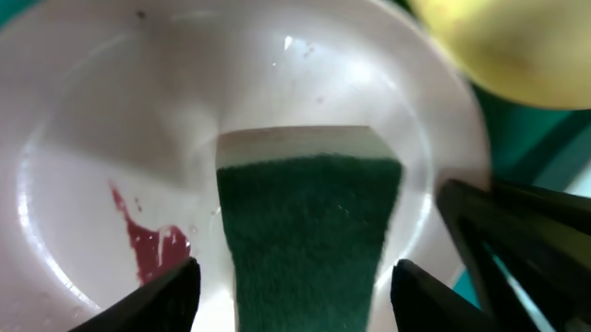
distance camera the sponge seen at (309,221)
about 0.090 m
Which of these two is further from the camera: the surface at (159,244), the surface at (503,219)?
the surface at (159,244)
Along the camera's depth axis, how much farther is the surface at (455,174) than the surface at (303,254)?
about 0.026 m
